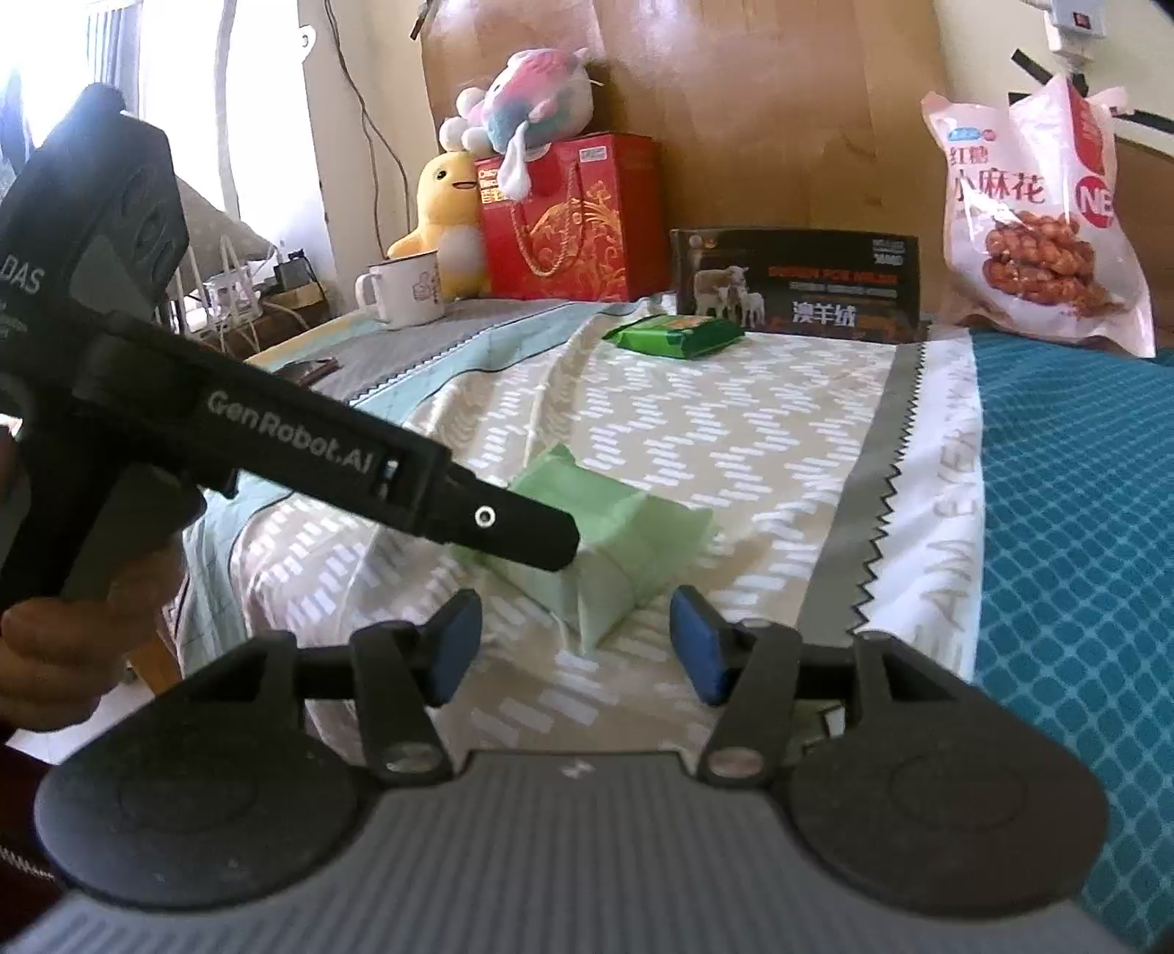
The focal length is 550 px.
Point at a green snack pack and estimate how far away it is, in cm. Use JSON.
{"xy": [666, 336], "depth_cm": 35.6}
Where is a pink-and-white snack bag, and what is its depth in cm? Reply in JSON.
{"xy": [1012, 227], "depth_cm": 30.5}
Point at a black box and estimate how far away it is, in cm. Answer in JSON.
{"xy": [821, 282], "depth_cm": 36.3}
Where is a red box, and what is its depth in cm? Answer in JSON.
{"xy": [588, 236], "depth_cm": 57.9}
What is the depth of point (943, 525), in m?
0.161
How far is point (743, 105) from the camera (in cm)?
49.0
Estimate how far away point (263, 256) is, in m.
0.840
